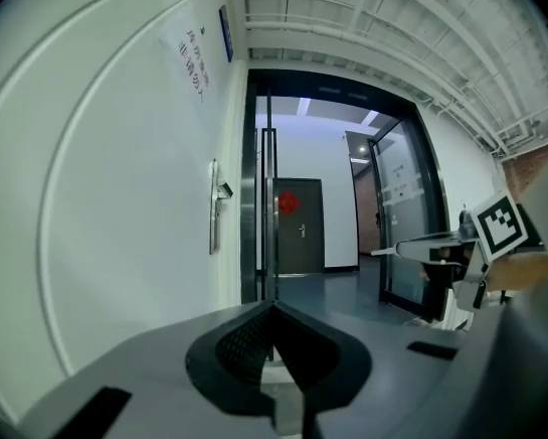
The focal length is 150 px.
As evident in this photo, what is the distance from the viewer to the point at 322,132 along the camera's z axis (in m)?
4.103

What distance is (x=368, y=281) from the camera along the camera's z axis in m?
2.542

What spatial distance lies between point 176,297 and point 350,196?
430.5 cm

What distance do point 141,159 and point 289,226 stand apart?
3.589 m

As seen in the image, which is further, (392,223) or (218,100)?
(392,223)

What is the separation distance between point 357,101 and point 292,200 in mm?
2656

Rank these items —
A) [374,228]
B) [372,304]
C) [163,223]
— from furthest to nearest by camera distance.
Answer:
[374,228] → [372,304] → [163,223]

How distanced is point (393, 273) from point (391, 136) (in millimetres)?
1755

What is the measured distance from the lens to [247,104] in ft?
3.379

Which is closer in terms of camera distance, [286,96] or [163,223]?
[163,223]

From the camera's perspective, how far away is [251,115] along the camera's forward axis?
39.76 inches

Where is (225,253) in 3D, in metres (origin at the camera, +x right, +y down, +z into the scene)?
(-0.187, 0.131, 0.564)

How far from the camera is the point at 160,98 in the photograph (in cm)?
18.3

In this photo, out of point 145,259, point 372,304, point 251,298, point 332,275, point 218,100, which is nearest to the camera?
point 145,259

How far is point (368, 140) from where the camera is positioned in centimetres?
192.7

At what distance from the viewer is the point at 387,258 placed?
1.714 metres

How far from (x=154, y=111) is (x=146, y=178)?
0.116m

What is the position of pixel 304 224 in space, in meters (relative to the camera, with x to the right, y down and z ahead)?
(0.748, 0.111, 3.717)

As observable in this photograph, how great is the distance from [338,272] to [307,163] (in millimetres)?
2949

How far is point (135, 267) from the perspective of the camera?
0.510ft

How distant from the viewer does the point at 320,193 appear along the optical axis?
3.830 m

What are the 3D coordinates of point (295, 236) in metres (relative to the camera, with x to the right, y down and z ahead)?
(0.517, 0.406, 3.671)
